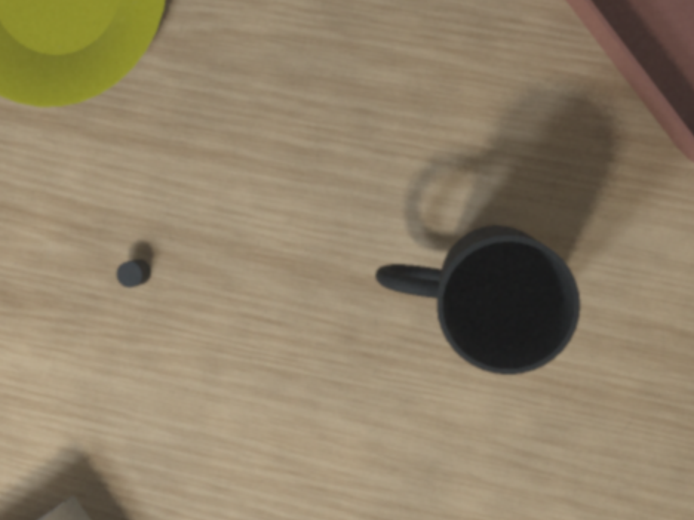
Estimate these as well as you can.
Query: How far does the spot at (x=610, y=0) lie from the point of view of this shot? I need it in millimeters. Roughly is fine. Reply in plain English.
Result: Estimated at 485 mm.
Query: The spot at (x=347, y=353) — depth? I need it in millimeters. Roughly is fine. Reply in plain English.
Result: It's about 529 mm away.
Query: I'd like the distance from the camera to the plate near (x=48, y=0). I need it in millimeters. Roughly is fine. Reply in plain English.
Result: It's 530 mm away.
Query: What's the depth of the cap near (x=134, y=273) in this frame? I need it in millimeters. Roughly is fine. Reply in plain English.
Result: Somewhere near 525 mm.
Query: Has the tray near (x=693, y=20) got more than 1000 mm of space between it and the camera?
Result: no
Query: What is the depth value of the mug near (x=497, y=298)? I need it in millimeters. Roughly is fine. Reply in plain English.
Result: Looks like 509 mm.
